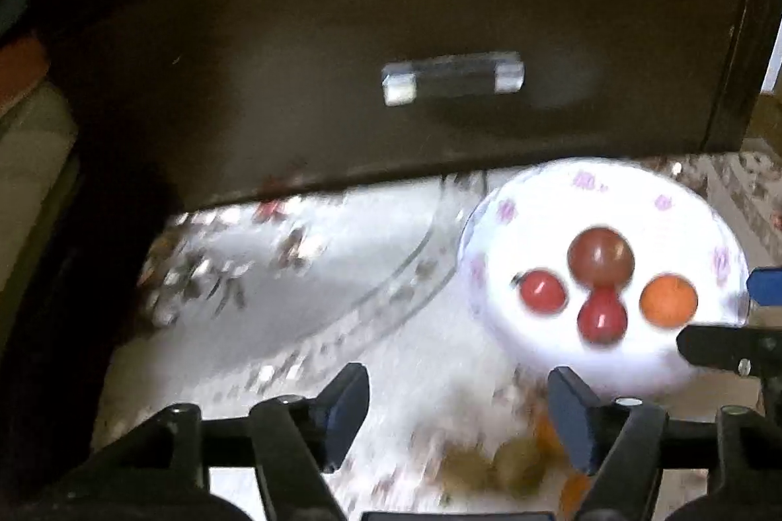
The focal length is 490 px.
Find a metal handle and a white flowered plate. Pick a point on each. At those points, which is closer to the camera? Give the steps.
Metal handle: at (453, 77), depth ≈ 30.0 cm
White flowered plate: at (619, 206), depth ≈ 34.0 cm
Compare the depths: 30.0 < 34.0
Closer to the camera: metal handle
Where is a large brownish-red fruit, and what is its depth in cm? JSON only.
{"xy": [599, 255], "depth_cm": 27.5}
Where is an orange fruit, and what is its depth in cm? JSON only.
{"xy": [667, 299], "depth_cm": 26.4}
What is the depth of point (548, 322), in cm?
28.6
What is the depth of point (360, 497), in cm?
22.5
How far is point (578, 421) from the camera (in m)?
0.109
